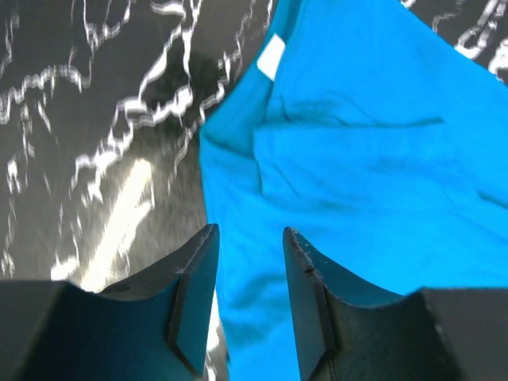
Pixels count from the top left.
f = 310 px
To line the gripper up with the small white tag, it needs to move 1.1 cm right.
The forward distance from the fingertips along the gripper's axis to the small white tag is 14.5 cm.
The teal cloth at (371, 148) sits 26.0 cm from the camera.
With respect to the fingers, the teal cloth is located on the right.
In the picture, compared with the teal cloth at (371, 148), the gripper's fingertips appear lower.
